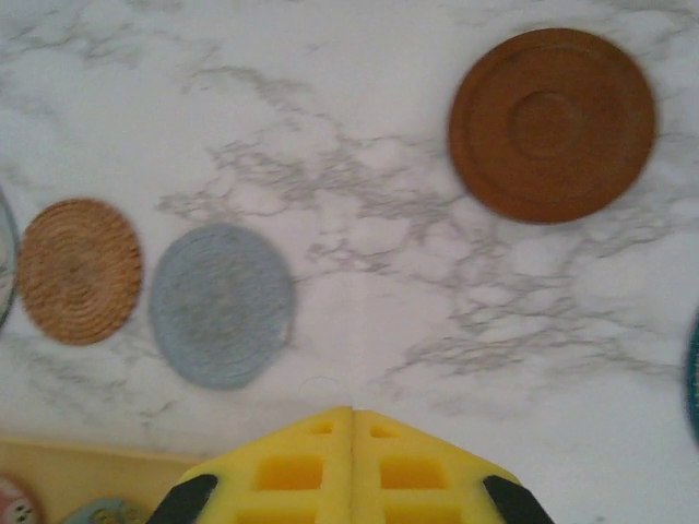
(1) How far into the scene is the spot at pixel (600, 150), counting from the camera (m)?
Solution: Maybe 0.233 metres.
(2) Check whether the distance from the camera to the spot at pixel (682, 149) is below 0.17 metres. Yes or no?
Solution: No.
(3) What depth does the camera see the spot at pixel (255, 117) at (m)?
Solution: Maybe 0.287 metres.
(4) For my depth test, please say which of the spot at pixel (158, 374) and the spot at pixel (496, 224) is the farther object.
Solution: The spot at pixel (158, 374) is the farther one.
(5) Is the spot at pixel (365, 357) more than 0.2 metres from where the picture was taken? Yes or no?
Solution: Yes.
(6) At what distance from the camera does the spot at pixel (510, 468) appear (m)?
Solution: I'd say 0.246 metres.
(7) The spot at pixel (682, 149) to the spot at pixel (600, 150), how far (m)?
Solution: I get 0.044 metres.
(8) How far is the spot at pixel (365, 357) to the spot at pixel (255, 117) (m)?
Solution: roughly 0.174 metres
